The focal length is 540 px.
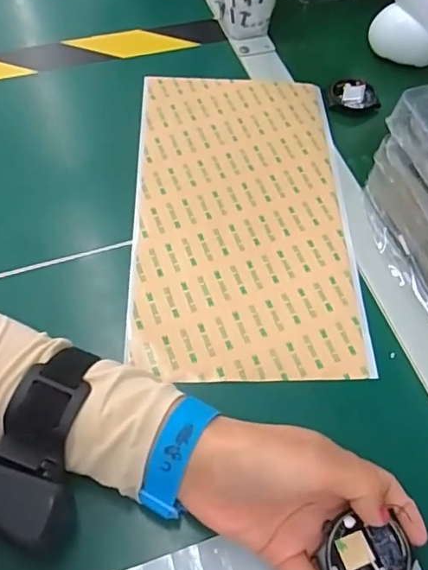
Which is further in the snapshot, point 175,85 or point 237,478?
point 175,85

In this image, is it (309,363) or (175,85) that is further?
(175,85)

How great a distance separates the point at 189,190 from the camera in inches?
17.35

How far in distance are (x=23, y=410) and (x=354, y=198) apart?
0.974ft

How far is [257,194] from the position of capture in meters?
0.440

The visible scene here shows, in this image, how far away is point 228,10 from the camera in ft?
1.687

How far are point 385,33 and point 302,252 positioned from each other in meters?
0.279

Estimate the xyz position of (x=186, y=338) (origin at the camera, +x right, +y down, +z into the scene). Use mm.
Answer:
(-19, 37, 375)

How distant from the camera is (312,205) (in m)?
0.436

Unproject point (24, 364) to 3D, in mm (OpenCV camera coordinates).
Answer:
(-101, 42, 299)

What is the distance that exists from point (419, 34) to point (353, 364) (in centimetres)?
35.4

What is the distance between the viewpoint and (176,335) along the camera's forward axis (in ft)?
1.233

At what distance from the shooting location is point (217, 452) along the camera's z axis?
0.893 ft

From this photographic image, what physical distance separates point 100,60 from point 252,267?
0.277 metres

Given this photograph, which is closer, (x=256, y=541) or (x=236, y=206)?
(x=256, y=541)

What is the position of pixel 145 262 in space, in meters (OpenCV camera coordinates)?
(-0.050, -0.017, 0.403)

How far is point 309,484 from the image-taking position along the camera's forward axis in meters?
0.259

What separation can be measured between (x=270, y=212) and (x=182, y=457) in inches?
8.67

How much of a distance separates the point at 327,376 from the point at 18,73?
1.276 ft

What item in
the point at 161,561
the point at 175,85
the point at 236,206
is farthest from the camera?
the point at 175,85

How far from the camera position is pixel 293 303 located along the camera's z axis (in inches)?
15.36

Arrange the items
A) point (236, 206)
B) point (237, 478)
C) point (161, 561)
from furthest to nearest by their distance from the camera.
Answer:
point (236, 206)
point (161, 561)
point (237, 478)

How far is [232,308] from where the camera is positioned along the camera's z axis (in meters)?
0.387
